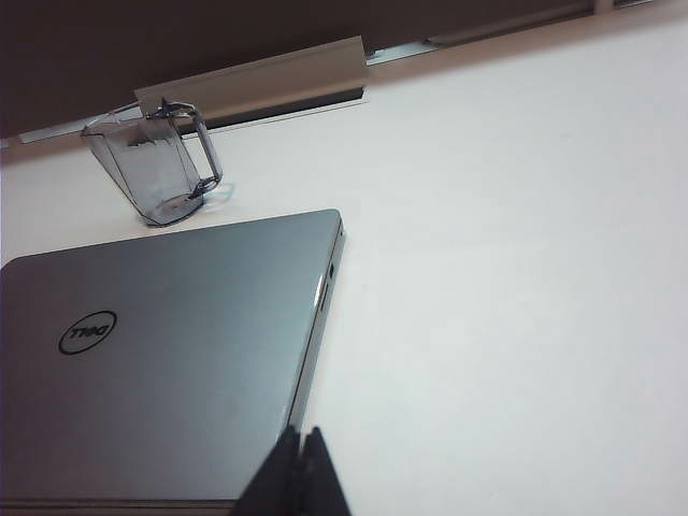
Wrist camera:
the laptop L/R of the gripper: left
forward reach from the jaw tips to the laptop (millimetres): 155
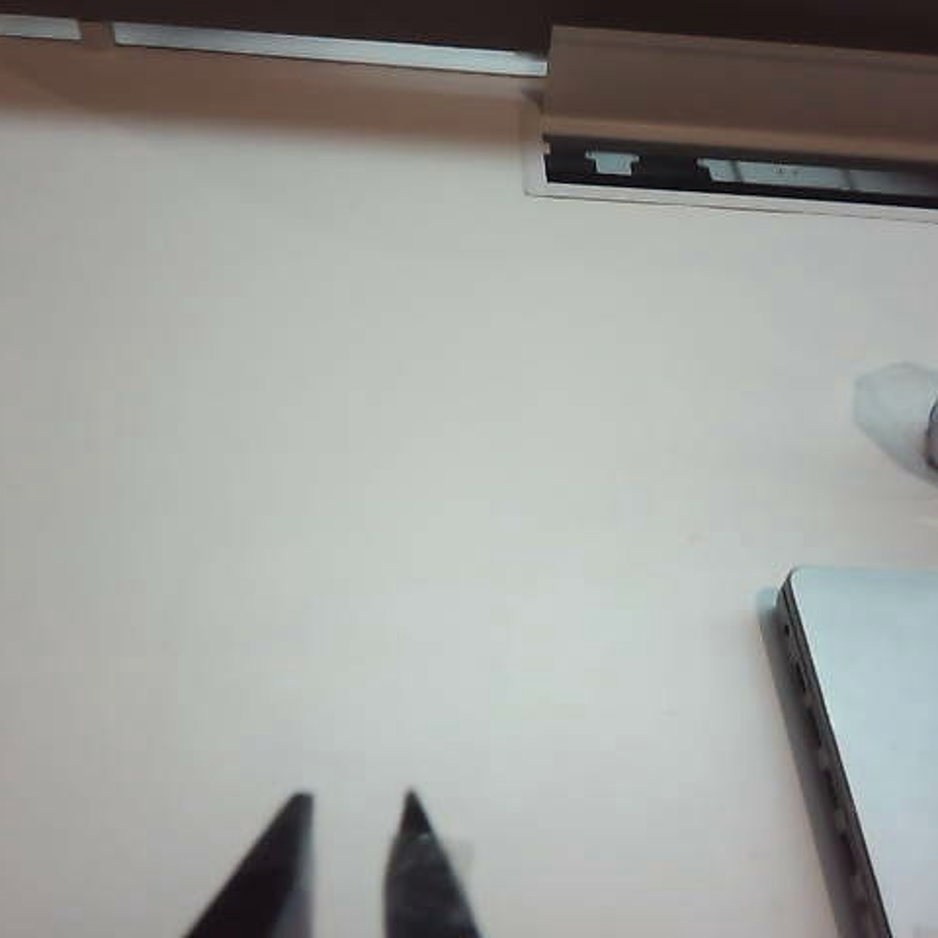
the laptop L/R of the gripper: right
forward reach from the jaw tips to the laptop (millimetres): 179
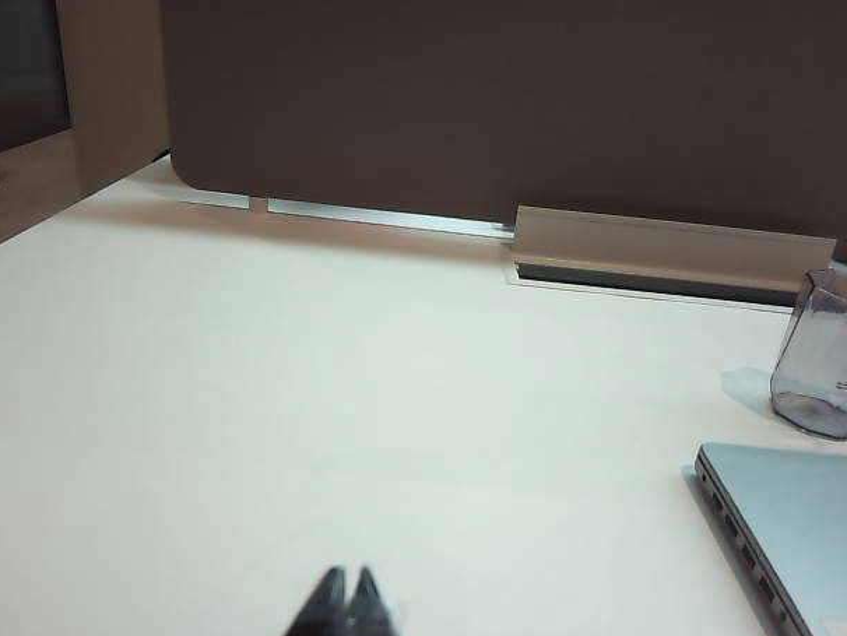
the laptop L/R of the gripper: right
forward reach from the jaw tips to the laptop (millimetres): 200
